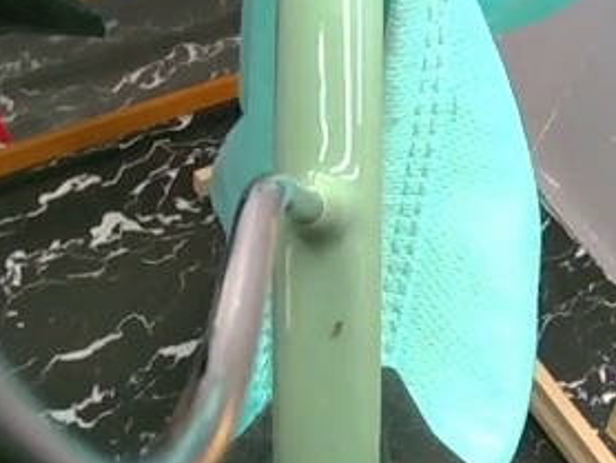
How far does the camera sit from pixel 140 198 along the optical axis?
0.748 metres

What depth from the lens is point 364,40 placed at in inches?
3.75

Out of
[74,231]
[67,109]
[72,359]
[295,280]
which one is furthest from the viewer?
[67,109]

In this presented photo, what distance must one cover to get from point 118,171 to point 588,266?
0.419 m

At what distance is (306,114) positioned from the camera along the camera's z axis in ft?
0.307

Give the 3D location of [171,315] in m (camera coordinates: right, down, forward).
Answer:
(-0.105, 0.066, 0.687)

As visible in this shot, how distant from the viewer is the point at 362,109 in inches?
3.72

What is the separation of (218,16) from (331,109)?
820 millimetres

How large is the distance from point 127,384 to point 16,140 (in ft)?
0.806

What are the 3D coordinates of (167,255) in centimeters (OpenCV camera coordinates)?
(-11.2, 2.0, 71.7)

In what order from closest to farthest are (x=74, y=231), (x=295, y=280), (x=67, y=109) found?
1. (x=295, y=280)
2. (x=74, y=231)
3. (x=67, y=109)

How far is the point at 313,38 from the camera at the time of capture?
0.309 feet

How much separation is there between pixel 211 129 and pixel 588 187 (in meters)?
0.343

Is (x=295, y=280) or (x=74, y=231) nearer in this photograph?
(x=295, y=280)

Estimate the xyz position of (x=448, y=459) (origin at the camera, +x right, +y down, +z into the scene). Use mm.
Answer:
(16, 26, 97)

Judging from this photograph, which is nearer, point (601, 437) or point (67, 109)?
point (601, 437)

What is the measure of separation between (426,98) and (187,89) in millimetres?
664

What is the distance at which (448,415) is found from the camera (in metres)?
0.149

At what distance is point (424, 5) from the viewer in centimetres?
13.3

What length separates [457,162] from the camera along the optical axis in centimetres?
14.7

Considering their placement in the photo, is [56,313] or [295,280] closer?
[295,280]

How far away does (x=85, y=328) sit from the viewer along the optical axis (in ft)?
2.203

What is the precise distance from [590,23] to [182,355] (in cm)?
42.2
